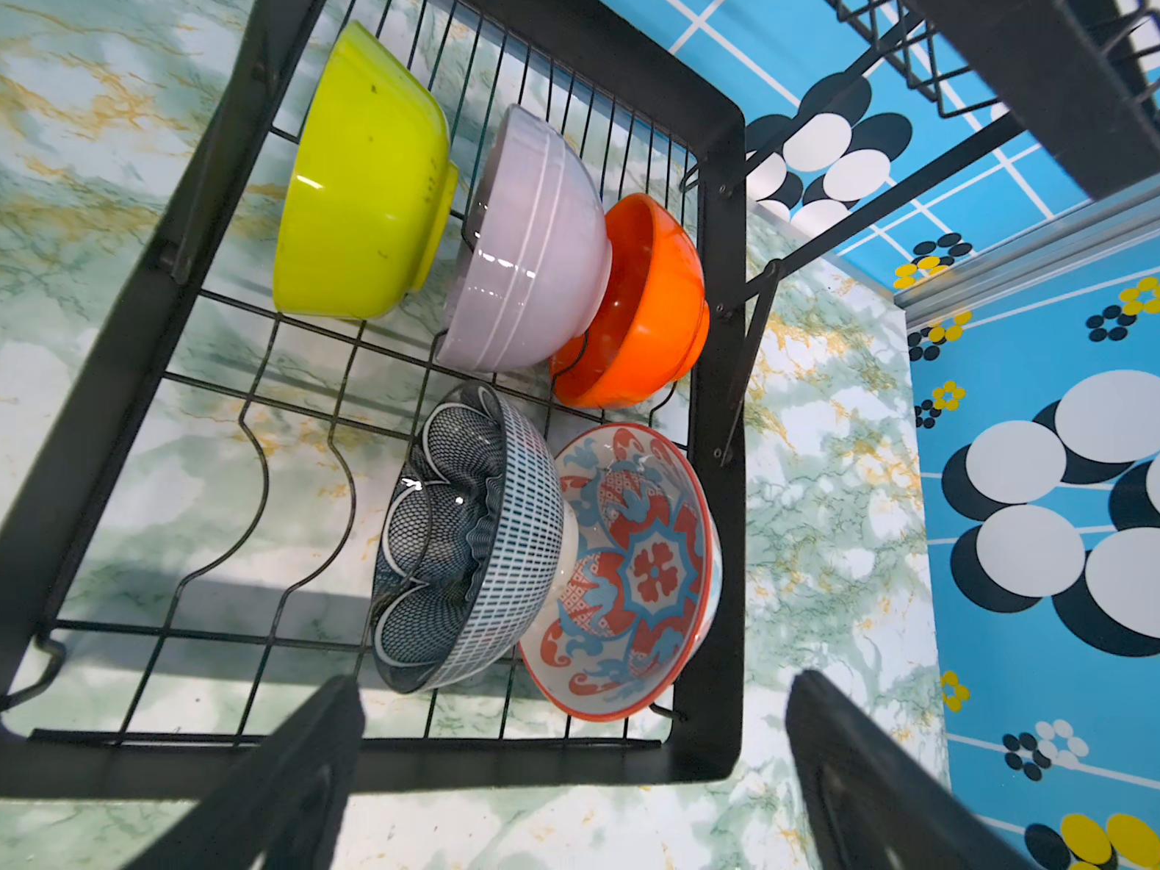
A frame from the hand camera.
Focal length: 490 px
The lime-green bowl at (x=374, y=182), as compared with the orange bowl at (x=638, y=347), is found further to the left in the image.
Toward the lime-green bowl at (x=374, y=182), the orange bowl at (x=638, y=347) must move in the image in this vertical direction: up.
